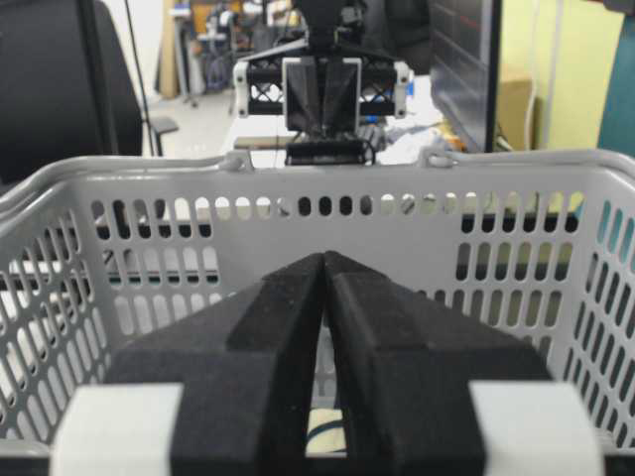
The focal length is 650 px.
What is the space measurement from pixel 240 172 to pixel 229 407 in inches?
16.30

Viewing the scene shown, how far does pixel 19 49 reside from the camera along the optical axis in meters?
1.66

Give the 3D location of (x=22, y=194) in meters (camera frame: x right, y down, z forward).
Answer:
(-0.197, -0.035, 0.435)

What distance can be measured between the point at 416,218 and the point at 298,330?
0.40 meters

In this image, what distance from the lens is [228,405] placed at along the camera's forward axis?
79mm

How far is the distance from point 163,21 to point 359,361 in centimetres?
419.2

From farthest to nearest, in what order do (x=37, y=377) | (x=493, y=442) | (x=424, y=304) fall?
(x=37, y=377) → (x=424, y=304) → (x=493, y=442)

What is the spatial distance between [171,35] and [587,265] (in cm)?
389.4

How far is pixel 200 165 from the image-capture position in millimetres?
490

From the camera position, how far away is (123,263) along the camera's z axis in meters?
0.52

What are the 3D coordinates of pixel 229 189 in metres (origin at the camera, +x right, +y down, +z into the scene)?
(-0.063, -0.043, 0.484)

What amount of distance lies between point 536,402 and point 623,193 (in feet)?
1.34

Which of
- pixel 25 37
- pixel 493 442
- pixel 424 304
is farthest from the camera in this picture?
pixel 25 37

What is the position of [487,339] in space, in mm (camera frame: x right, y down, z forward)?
(24, 13, 89)

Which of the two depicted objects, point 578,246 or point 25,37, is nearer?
point 578,246

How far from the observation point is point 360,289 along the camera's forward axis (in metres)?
0.12

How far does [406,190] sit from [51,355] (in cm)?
27.9

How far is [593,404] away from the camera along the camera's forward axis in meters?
0.48

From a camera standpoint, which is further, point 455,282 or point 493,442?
point 455,282

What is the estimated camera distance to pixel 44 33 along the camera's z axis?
5.379ft

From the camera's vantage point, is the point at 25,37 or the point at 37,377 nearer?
the point at 37,377

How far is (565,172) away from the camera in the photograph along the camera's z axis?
466 millimetres

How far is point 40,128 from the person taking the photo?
1766 millimetres
